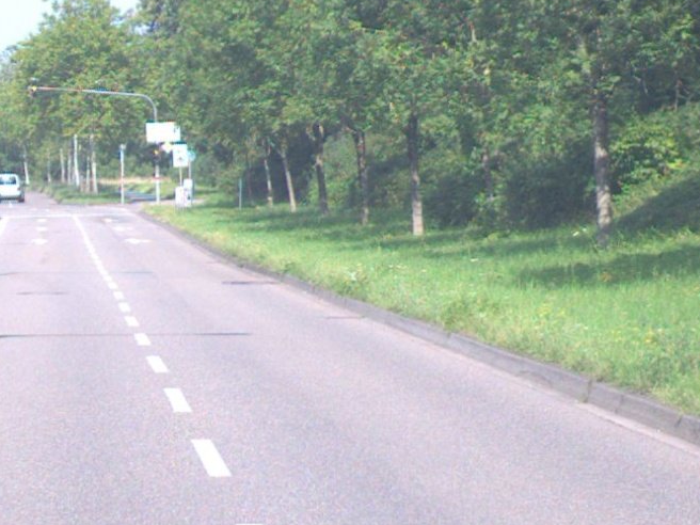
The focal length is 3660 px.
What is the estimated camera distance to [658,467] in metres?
20.5

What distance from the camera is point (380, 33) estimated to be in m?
69.5

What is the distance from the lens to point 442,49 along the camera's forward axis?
68269 millimetres

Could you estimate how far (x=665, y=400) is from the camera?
82.6ft

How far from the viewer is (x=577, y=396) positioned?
2808cm

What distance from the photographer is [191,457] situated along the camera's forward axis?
21344mm
